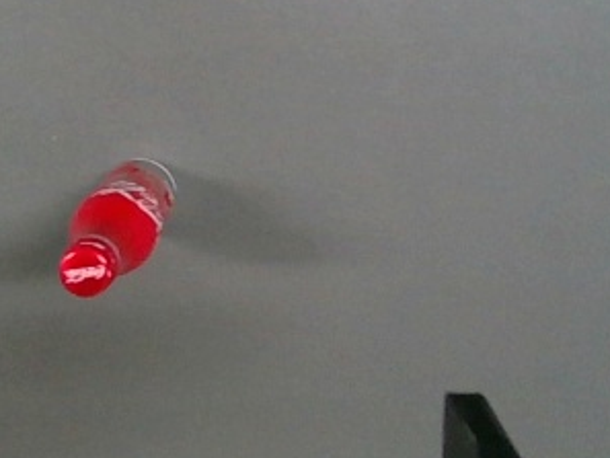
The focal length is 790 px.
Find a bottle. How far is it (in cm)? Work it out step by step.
Location: (116, 226)
Edge pixels: (78, 210), (153, 247)
Apparent size = √((153 − 78)² + (247 − 210)²) = 84 px
Real size ≈ 4.9 cm
Depth = focal length × real size ÷ apparent size = 790 × 4.9 ÷ 84 = 46.1 cm
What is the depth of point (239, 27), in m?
0.564
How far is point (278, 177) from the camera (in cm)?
58.0
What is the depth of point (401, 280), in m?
0.591
